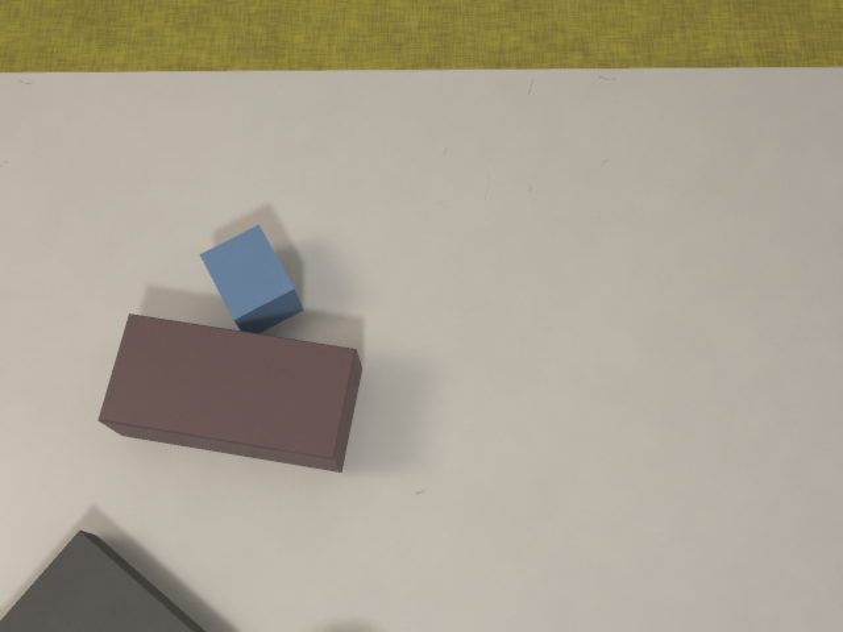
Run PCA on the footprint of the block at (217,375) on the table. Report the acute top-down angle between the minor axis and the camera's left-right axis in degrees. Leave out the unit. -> 76
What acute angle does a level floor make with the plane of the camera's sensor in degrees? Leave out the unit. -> 20
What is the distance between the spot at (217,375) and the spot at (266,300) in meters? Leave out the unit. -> 0.049
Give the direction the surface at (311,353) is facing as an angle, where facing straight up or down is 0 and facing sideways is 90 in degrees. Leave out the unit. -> 0
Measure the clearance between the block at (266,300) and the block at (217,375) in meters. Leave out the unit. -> 0.006
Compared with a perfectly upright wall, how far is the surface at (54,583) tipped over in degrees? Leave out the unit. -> 90
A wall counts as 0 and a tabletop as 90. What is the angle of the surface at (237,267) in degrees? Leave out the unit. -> 90
